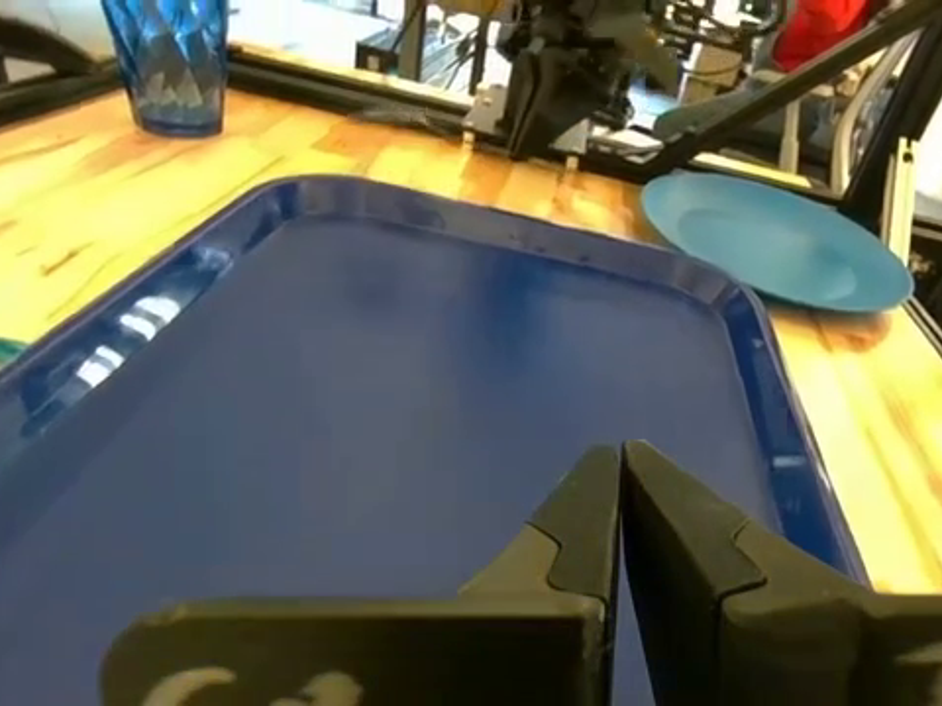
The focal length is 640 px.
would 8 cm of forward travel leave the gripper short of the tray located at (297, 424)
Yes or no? yes
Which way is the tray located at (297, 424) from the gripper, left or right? Should be left.
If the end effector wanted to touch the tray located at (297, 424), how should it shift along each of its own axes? Shift 12.7 cm left, 6.9 cm down and 16.1 cm forward.
